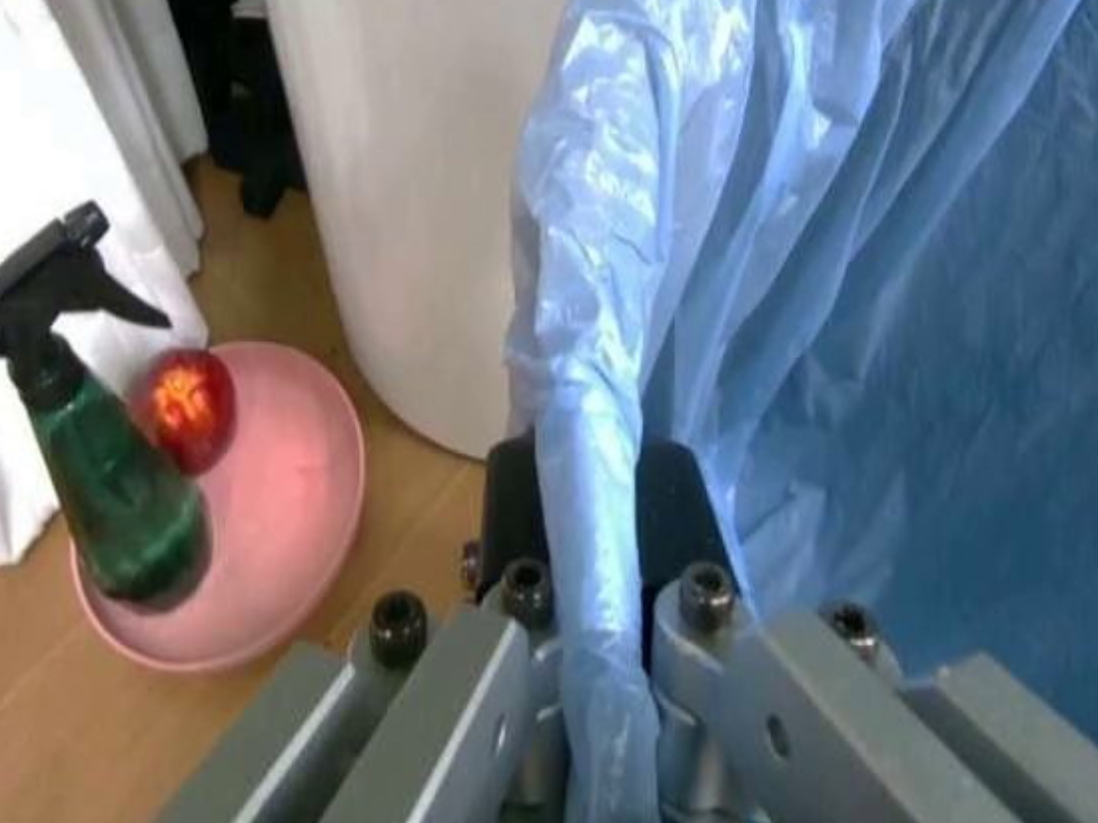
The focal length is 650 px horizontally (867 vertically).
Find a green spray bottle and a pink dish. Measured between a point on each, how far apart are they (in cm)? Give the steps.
Green spray bottle: at (134, 512), depth ≈ 41.3 cm
Pink dish: at (284, 490), depth ≈ 51.5 cm
Gap across the image ≈ 5.8 cm
Depth gap = 51.5 − 41.3 = 10.2 cm
Total distance = √(gap across the image² + depth gap²) = √(5.8² + 10.2²) = 11.7 cm
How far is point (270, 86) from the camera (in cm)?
66.4
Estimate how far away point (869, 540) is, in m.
0.247
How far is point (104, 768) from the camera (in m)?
0.421
